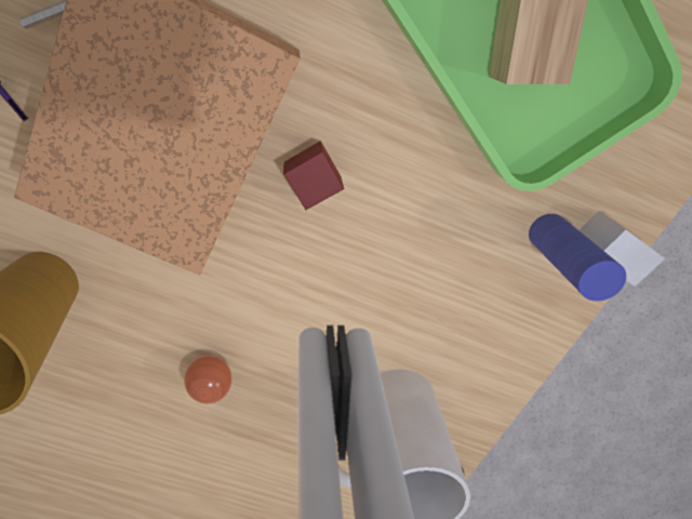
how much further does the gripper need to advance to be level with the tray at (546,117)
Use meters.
0.269
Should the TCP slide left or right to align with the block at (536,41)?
right
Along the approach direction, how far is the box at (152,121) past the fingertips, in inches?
8.4
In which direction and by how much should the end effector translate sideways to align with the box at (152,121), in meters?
left 0.093
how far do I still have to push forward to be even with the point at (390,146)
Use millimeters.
273
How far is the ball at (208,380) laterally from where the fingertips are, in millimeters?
left 77
